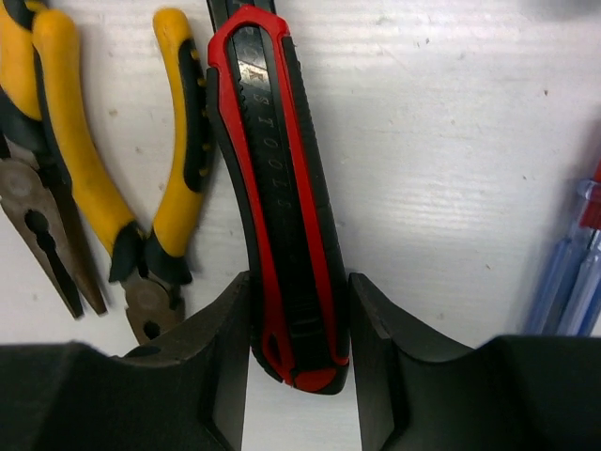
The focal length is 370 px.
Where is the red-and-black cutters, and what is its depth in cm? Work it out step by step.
Pixel: (282, 188)
Edge pixels: (237, 203), (326, 187)
Size in the image = √((326 − 237)² + (203 − 187)²) = 90 px
True size ≈ 3.0 cm
Distance from the camera = focal length × true size ÷ size in the image = 370 × 3.0 ÷ 90 = 12.3 cm
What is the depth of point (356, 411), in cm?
9.2
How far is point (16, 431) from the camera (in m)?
0.030
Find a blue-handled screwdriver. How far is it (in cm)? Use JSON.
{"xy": [563, 281], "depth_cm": 13.3}
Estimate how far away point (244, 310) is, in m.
0.105
